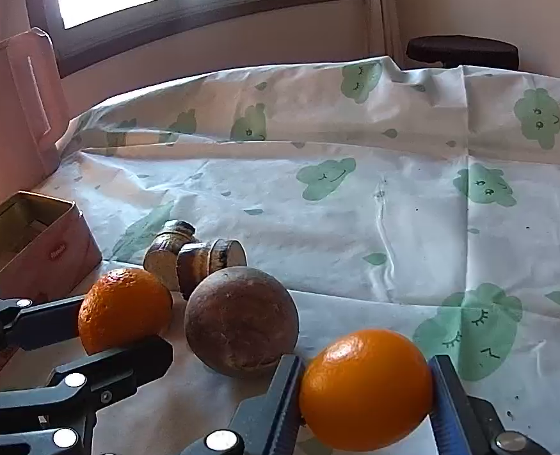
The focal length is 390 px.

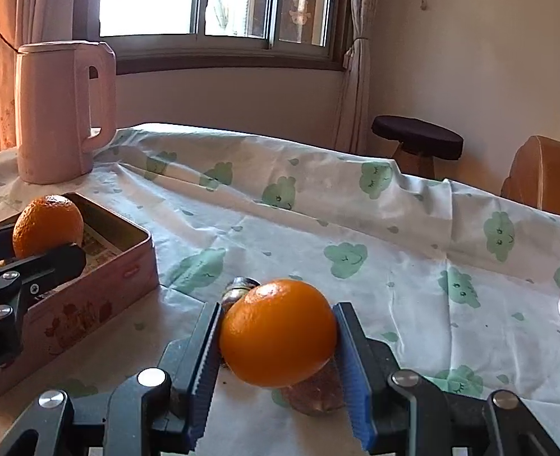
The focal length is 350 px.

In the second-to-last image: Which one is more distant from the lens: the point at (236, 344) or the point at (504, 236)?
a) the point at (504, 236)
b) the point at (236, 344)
a) the point at (504, 236)

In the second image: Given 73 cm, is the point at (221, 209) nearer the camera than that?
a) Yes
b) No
a) Yes

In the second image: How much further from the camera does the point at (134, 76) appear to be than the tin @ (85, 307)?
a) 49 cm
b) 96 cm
b) 96 cm

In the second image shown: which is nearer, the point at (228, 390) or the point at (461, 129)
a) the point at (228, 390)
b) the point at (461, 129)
a) the point at (228, 390)

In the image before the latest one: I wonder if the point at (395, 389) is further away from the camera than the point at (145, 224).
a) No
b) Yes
a) No

